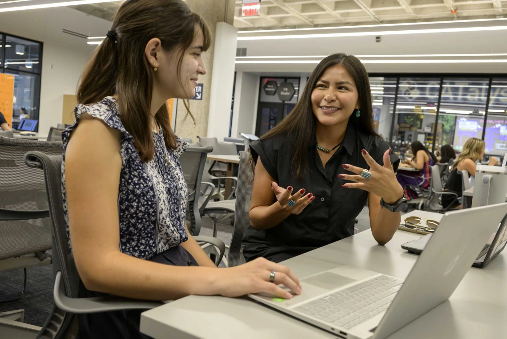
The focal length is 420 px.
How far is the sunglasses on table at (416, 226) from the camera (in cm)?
162.3
